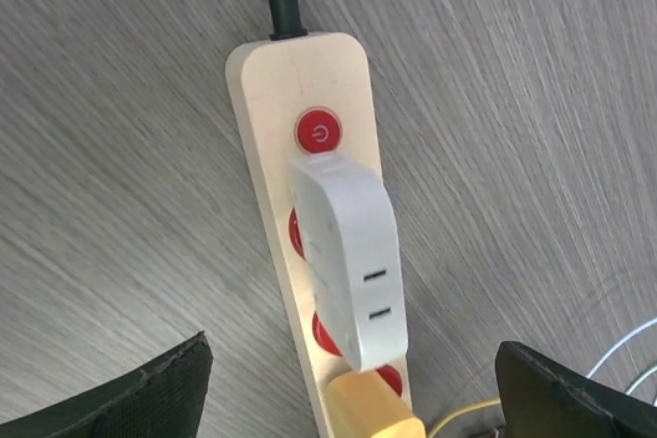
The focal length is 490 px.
[request] Suppose the gripper slides to the right. Is it moving toward the cream power strip? True or false?
[reply] false
[request] Hey, how would you shift the cream power strip seen at (301, 92) so it ends up where the white adapter seen at (344, 205) is? Use the camera's left/right, up/down and forward/back.
[reply] right 0.016 m, then down 0.043 m, then back 0.027 m
[request] With respect to the yellow plug, does the white adapter appear down or up in the frame?
[reply] up
